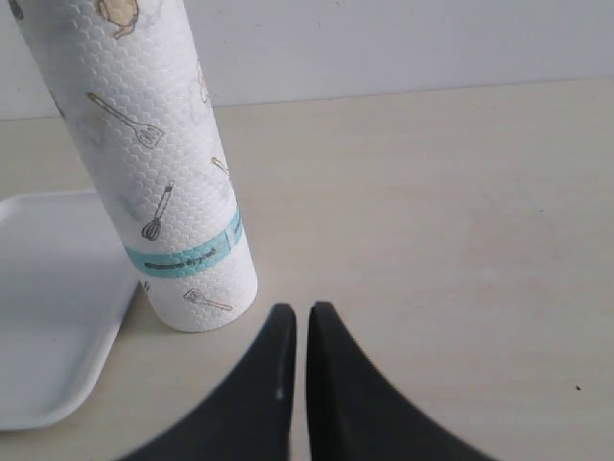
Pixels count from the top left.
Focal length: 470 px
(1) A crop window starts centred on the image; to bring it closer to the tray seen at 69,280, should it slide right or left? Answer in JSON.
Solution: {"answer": "left"}
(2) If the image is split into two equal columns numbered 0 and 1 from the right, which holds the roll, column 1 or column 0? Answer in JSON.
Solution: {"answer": "column 1"}
